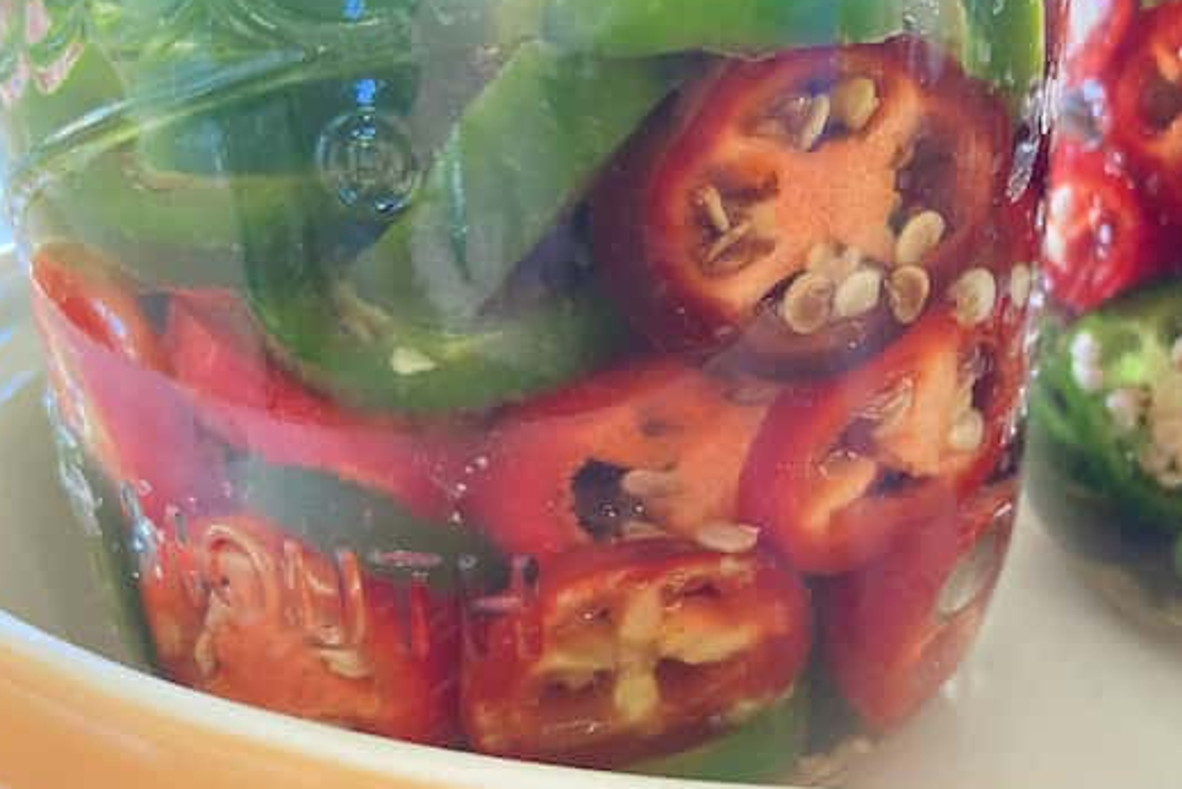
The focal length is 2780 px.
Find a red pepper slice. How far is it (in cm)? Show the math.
Location: (801, 203)
Opposite edges: (614, 289), (1001, 108)
Span in the image = √((1001 − 614)² + (289 − 108)²) = 427 px
Physical span ≈ 3.1 cm
Distance = focal length × physical span ÷ span in the image = 2780 × 3.1 ÷ 427 = 20.2 cm
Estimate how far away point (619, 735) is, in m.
0.212
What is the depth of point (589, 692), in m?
0.210
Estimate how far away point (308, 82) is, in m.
0.196
